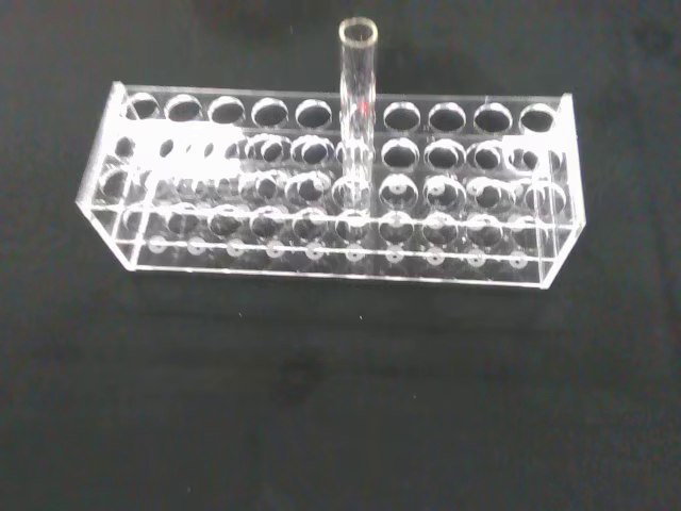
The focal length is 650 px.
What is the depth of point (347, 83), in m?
0.287
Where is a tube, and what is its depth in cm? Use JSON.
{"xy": [358, 32], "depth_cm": 27.1}
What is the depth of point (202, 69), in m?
0.459
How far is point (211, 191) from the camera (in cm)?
36.5
